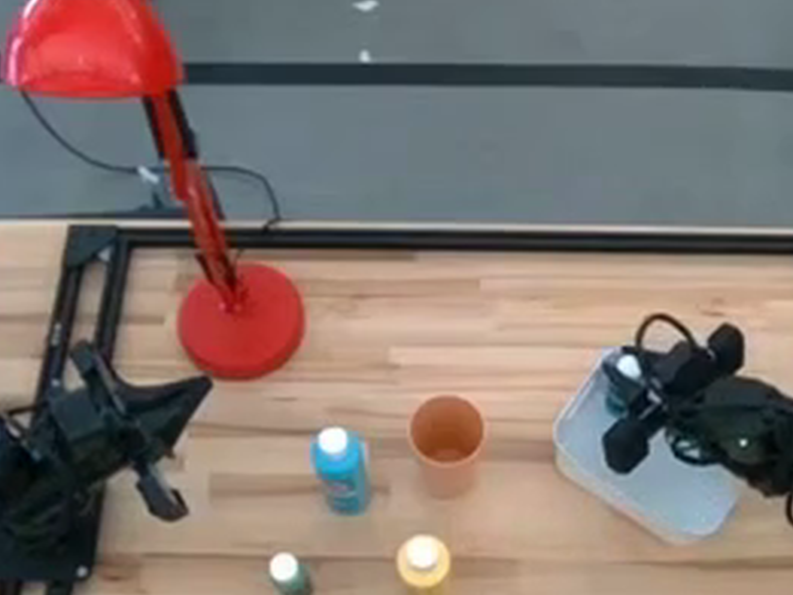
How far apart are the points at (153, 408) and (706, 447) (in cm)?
52.3
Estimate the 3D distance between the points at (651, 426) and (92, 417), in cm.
52.6
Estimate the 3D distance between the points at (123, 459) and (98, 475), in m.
0.025
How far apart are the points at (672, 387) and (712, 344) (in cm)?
10.0
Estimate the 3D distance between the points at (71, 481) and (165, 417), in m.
0.095
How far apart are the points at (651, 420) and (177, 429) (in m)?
0.460
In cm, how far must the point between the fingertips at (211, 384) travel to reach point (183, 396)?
2.8
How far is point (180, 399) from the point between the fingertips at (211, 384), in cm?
3.1
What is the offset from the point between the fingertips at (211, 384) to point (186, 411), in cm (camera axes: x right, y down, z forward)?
-1.9, 2.5, -0.9
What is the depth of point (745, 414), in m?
0.845
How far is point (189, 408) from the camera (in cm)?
87.0
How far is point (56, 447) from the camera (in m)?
0.841
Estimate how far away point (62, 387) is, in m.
0.804
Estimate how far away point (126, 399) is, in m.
0.849
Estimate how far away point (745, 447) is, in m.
0.861
